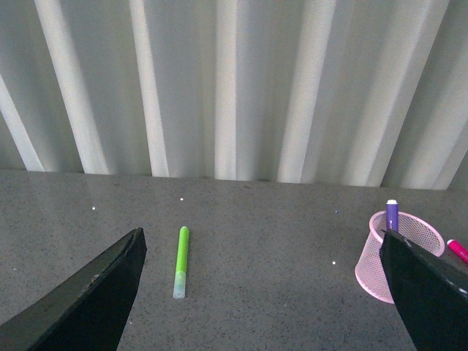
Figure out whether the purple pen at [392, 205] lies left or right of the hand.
right

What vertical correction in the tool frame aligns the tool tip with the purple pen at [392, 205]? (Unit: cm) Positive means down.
16

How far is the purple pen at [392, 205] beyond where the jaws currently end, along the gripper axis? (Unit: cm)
25

